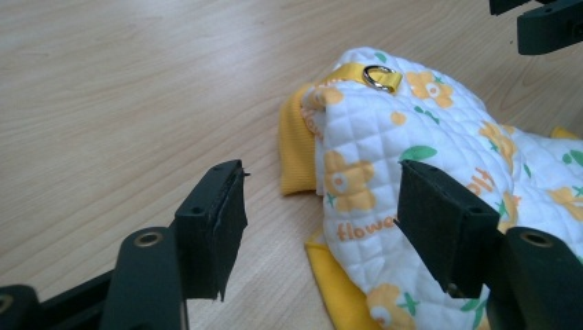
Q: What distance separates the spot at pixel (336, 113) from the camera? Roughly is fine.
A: 13 cm
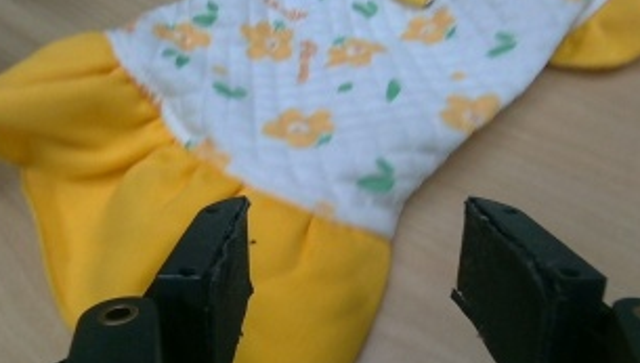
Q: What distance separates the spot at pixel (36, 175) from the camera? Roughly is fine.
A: 19 cm
